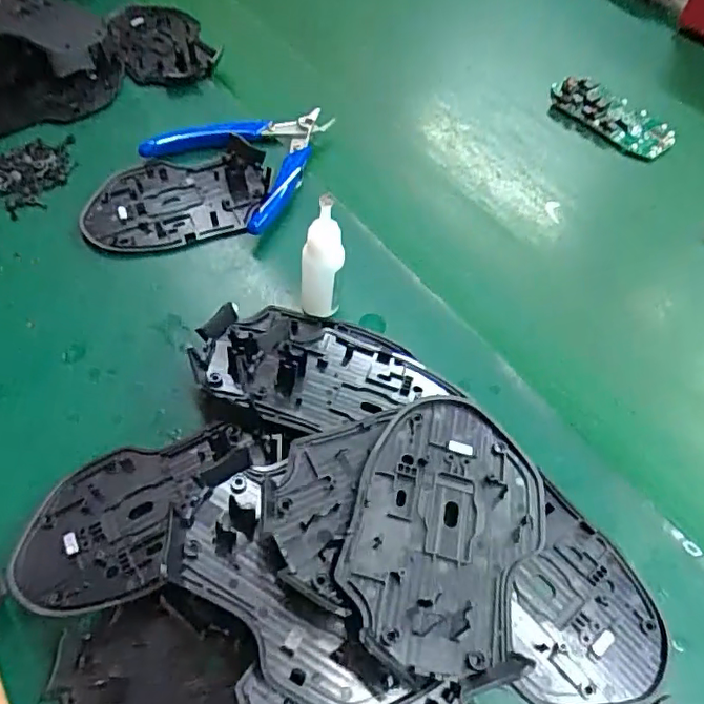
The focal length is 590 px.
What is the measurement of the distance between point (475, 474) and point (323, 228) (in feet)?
0.444

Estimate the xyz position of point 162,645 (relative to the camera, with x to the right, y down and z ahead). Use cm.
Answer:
(-7.9, 12.2, 24.5)

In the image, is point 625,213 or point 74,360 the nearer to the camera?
point 74,360

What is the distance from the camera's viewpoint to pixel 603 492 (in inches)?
11.16

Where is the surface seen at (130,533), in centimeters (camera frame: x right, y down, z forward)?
(-9.5, 7.8, 25.4)

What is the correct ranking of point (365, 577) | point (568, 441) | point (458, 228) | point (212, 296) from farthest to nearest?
point (458, 228) > point (212, 296) > point (568, 441) > point (365, 577)

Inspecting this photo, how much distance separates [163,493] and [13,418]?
98 mm

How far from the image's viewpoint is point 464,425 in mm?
265

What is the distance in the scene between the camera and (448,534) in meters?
0.233

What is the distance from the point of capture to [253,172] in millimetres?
384

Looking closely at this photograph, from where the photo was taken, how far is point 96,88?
1.410 feet

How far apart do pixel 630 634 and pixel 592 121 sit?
35.4 centimetres

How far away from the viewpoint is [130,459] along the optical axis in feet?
0.913

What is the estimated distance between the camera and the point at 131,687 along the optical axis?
235 mm

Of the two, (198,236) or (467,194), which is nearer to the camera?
(198,236)

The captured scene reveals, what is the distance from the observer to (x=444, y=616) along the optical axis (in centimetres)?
21.4

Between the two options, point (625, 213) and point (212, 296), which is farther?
point (625, 213)

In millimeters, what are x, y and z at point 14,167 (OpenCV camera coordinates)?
(-221, -121, 387)

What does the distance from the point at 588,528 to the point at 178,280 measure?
25.8 centimetres

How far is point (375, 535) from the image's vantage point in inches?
8.90

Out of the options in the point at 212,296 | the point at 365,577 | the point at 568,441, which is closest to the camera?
the point at 365,577

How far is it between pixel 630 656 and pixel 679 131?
0.365 m

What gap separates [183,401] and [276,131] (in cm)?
21.0
